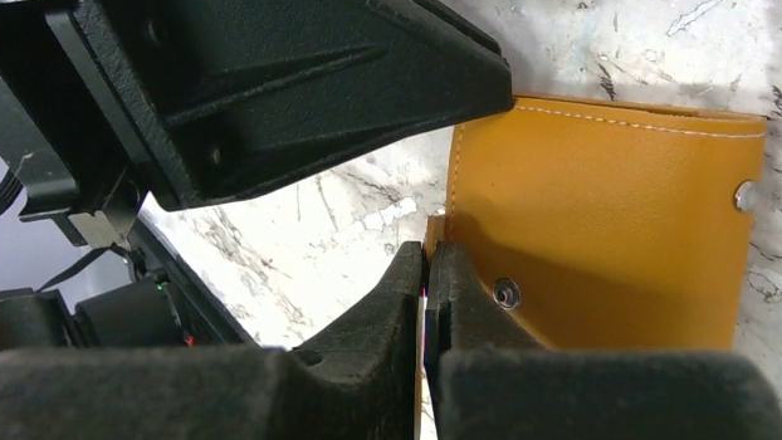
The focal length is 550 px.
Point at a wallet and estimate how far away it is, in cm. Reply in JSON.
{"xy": [601, 189], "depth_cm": 12.0}
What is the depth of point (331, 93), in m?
0.125
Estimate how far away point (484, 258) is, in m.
0.143
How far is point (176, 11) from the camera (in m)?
0.107
